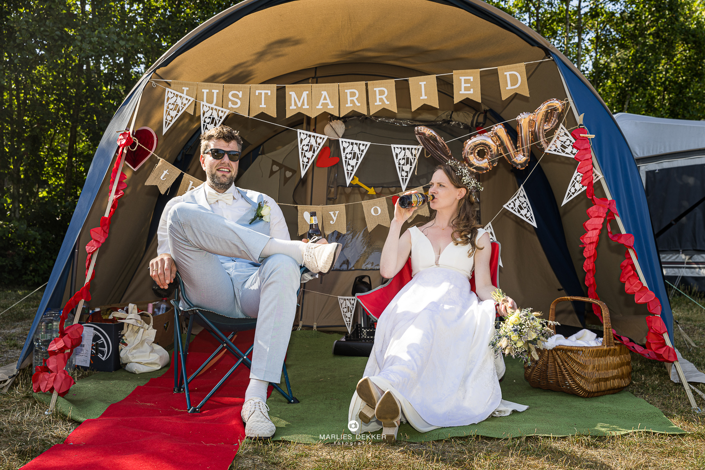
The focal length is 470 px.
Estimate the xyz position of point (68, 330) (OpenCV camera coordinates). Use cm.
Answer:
(-126, 42, 209)

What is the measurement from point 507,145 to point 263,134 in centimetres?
192

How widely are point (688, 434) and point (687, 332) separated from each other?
2.28 m

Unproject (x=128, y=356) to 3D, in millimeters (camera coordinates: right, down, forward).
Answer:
(-1274, 694, 2684)

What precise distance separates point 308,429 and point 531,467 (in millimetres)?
806

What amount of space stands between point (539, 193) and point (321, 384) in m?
2.15

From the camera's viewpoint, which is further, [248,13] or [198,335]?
[198,335]

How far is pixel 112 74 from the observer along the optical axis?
688cm

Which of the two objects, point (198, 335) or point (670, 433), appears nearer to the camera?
point (670, 433)

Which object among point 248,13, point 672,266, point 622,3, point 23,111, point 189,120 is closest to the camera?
point 248,13

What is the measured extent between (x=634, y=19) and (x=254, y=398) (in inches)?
478

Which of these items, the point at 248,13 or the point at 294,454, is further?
the point at 248,13

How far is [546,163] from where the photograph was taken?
11.0 feet

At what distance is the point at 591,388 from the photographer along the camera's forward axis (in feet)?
7.33

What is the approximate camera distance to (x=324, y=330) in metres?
3.88

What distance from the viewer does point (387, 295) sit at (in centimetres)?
244

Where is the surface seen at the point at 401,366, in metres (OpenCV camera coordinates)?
(0.18, 0.48, 1.74)

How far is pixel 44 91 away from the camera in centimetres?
651

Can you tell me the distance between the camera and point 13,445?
5.38 ft

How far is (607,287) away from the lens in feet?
10.0

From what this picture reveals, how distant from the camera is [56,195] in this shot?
695 cm

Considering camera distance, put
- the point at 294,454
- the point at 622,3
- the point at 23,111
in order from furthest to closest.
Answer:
the point at 622,3 → the point at 23,111 → the point at 294,454

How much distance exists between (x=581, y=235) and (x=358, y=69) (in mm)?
2040
